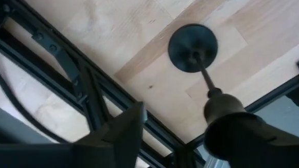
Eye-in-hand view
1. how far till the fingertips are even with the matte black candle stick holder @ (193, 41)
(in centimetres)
Estimated 13cm.
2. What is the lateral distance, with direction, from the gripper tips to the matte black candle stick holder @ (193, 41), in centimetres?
Around 3cm to the right.
